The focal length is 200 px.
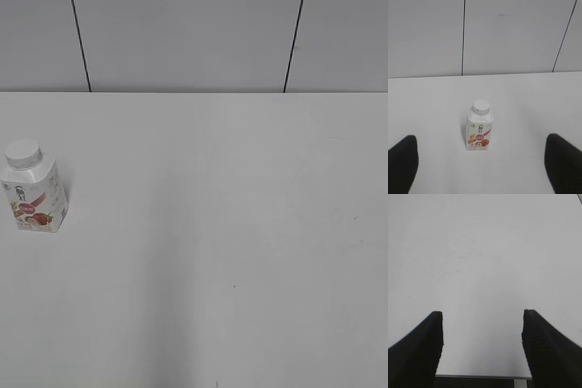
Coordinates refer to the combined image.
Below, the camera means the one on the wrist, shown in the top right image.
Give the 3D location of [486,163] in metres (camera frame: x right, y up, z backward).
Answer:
(0.004, -0.153, -0.467)

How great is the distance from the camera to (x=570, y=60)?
0.842 meters

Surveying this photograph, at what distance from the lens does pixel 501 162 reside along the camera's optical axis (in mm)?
473

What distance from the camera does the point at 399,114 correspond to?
56.5cm

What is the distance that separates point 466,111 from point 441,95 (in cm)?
11.4

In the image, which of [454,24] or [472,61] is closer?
[454,24]

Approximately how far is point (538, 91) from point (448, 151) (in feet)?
1.313

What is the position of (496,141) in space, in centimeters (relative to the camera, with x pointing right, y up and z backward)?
(2.9, -11.5, -52.2)

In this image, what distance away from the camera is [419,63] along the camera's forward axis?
0.704 m

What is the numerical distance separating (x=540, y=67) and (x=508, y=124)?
36.2 centimetres

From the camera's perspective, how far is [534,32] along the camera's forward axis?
2.392 ft

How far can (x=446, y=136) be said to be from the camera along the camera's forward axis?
1.699 feet

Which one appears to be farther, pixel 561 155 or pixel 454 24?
pixel 454 24

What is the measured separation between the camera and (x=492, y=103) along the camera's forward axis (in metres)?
0.644

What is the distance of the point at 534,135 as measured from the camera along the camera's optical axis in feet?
1.810

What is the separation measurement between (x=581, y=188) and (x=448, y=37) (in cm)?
65.4

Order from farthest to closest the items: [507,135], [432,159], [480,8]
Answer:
[480,8], [507,135], [432,159]
